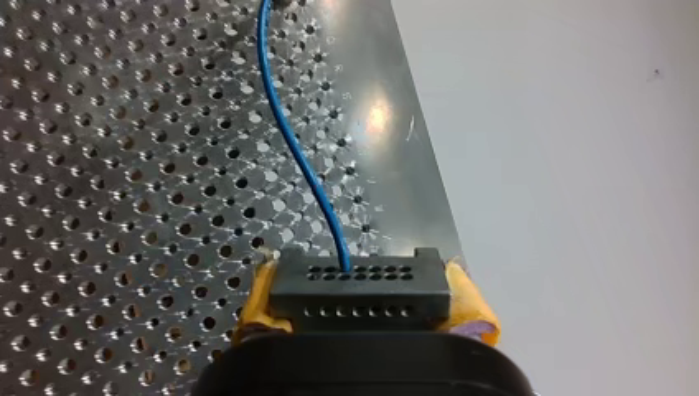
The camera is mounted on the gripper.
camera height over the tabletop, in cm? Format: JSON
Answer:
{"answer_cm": 32.2}
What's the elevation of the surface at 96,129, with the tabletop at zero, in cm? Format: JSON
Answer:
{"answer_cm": 0.0}
